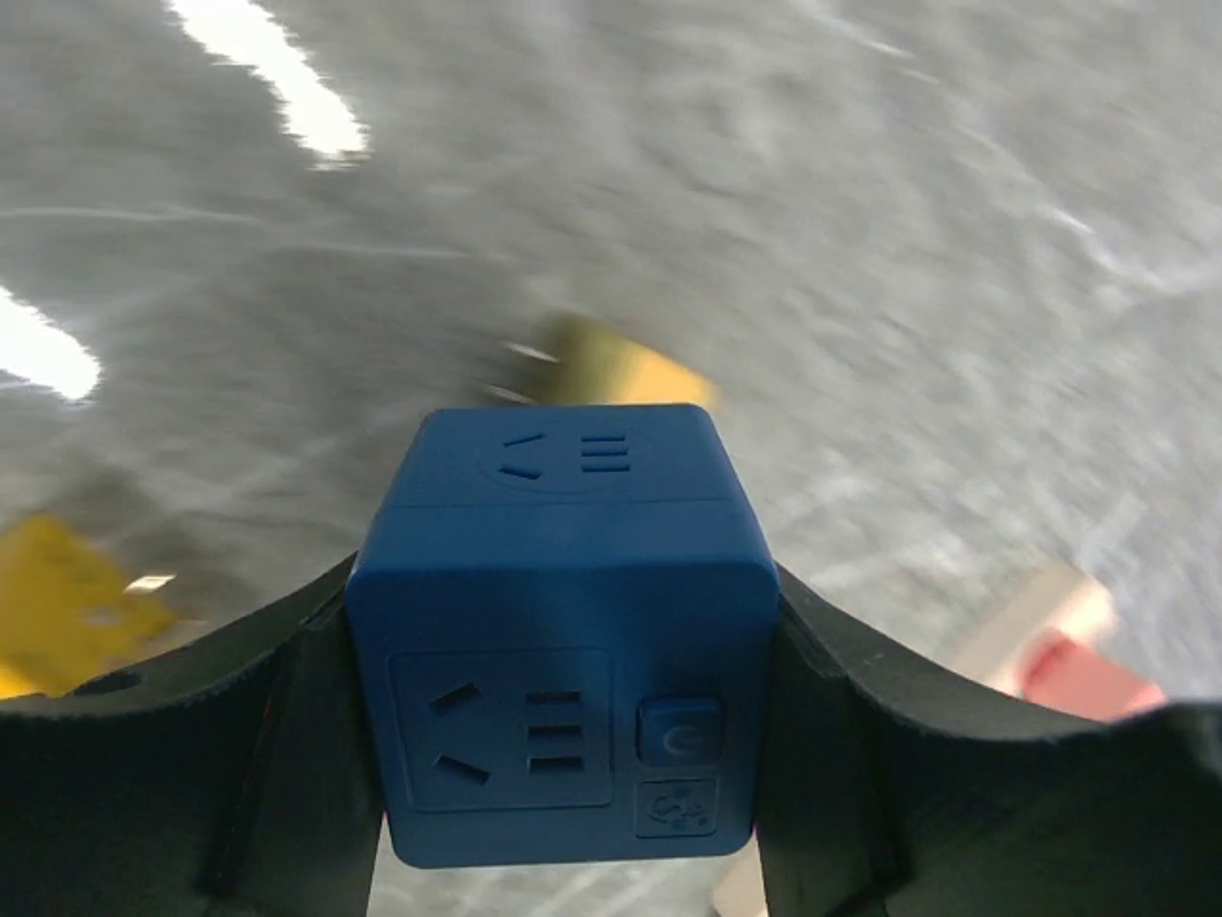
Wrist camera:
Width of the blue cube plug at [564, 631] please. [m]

roughly 0.056 m

